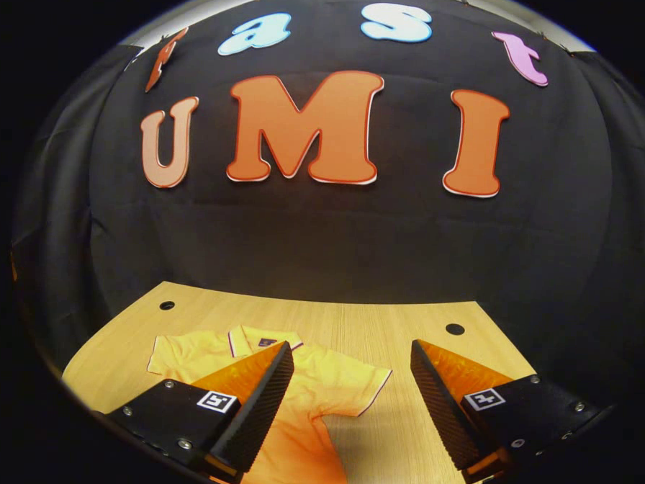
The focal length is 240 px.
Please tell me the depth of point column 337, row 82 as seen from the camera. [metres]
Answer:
It's about 0.387 m away.
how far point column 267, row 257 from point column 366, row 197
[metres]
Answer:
Roughly 0.313 m.
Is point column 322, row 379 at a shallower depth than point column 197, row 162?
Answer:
yes
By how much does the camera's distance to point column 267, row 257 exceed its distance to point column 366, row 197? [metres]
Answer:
Approximately 0.109 m.
